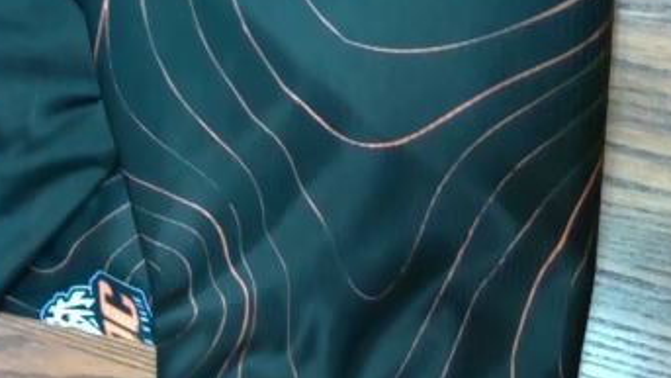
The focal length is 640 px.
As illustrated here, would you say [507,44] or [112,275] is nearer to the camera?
[507,44]

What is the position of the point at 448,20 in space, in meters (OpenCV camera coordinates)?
(0.032, -0.046, 0.175)

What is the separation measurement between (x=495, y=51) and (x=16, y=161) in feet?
0.58

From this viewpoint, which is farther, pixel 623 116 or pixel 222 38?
pixel 222 38

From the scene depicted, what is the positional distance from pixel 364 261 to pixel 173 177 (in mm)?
71

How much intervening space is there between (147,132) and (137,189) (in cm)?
2.2

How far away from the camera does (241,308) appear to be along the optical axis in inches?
9.07

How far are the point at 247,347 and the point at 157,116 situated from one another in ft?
0.29

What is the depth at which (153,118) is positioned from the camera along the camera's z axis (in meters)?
0.22

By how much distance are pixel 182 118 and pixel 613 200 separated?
0.448 ft

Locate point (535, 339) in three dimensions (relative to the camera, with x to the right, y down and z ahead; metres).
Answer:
(0.062, 0.047, 0.190)

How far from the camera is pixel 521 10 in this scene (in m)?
0.17

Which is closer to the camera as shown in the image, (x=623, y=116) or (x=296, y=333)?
(x=623, y=116)

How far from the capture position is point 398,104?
0.609 ft

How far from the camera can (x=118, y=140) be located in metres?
0.22

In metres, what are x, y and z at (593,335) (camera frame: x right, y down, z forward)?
(0.082, 0.046, 0.191)

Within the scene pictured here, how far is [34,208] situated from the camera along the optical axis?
0.25 meters

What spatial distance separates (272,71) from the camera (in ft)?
0.65

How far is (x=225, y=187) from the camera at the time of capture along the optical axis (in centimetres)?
21.8

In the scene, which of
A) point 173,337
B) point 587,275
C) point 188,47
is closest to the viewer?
point 587,275

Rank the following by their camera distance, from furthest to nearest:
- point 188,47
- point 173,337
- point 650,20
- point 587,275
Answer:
point 173,337 > point 188,47 > point 587,275 > point 650,20

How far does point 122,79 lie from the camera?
8.44 inches
